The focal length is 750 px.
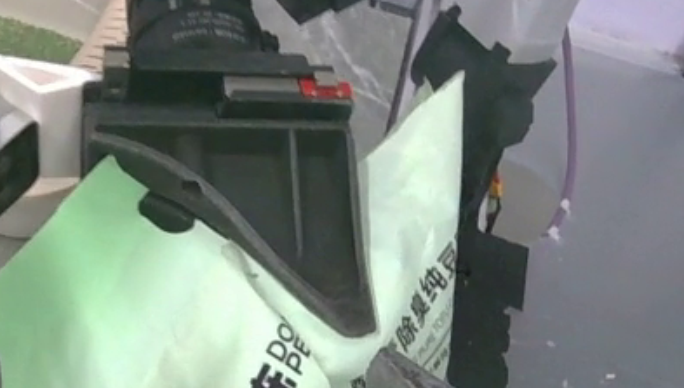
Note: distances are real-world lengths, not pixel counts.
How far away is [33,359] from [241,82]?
5.09 inches

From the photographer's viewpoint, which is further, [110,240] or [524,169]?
[524,169]

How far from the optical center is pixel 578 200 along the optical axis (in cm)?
68.0

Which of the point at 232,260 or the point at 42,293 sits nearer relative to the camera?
the point at 42,293

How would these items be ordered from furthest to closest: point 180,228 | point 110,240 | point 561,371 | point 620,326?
point 620,326 > point 561,371 > point 180,228 > point 110,240

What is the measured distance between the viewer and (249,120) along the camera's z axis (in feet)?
0.921

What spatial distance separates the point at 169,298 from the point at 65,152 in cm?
9.9

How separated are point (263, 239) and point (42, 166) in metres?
0.098

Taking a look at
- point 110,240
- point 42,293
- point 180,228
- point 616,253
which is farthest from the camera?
point 616,253

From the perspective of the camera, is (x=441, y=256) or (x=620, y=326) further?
(x=620, y=326)

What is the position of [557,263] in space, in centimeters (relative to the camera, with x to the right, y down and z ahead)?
(16.5, 5.6, 62.2)

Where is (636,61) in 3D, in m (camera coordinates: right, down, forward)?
(0.296, -0.133, 0.851)

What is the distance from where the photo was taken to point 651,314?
0.611 m

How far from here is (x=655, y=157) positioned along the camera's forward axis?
74.5 cm

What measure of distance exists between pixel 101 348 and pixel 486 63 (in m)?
0.392

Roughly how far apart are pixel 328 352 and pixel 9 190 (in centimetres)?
14.1

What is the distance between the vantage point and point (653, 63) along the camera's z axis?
0.854 m

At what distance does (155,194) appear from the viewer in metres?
0.261

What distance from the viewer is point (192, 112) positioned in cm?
27.7

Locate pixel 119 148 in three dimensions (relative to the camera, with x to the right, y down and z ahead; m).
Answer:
(-0.078, -0.016, 0.256)

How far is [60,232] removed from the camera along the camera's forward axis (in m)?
0.219

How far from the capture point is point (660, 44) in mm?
863

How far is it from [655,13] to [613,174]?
22.8 centimetres
